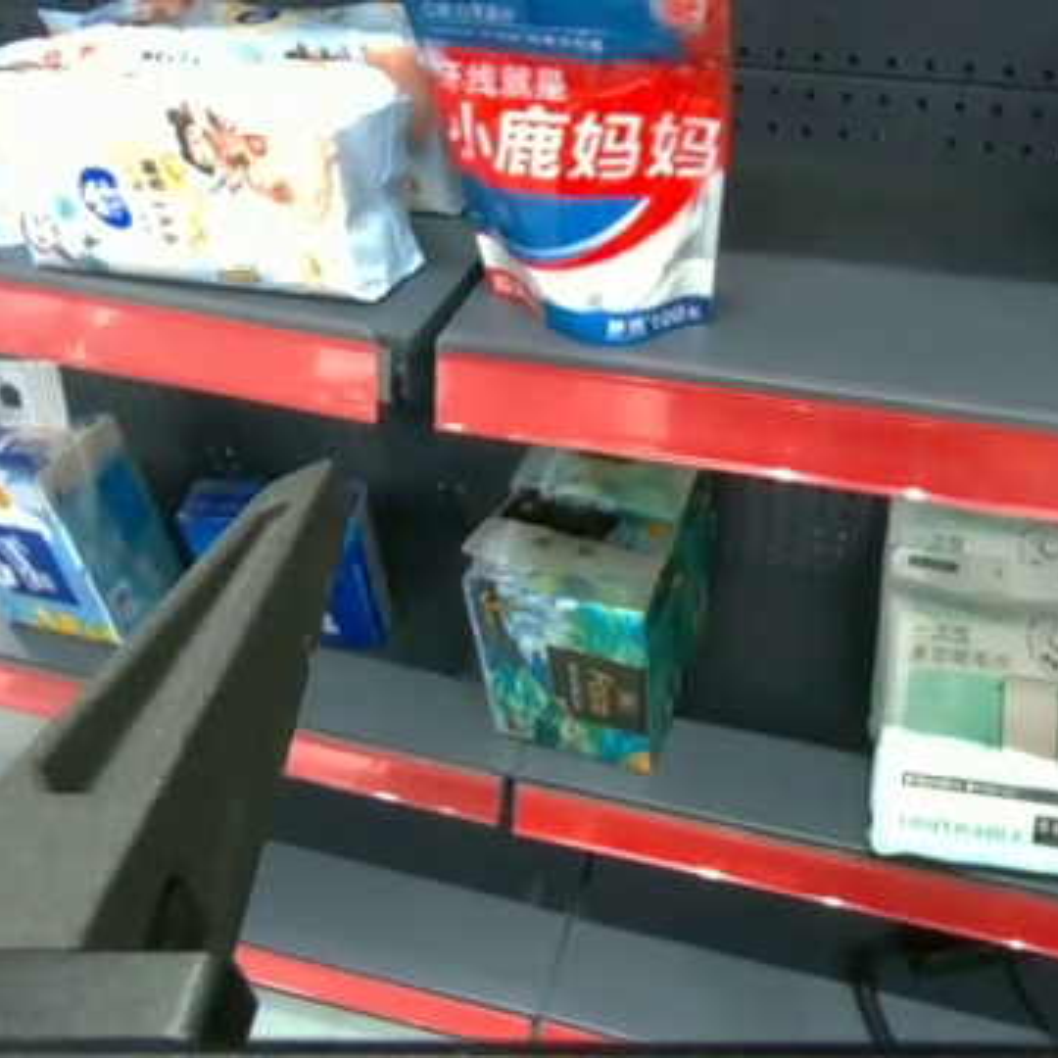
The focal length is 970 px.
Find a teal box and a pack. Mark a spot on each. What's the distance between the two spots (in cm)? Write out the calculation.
Teal box: pixel (39, 498), depth ≈ 71.5 cm
Pack: pixel (580, 83), depth ≈ 42.8 cm
Gap across the image ≈ 45.7 cm
Depth gap = 71.5 - 42.8 = 28.7 cm
Straight-line distance = √(gap across the image² + depth gap²) = √(45.7² + 28.7²) = 54.0 cm
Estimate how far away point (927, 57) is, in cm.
61.4
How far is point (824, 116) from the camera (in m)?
0.646
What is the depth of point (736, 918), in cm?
101.2
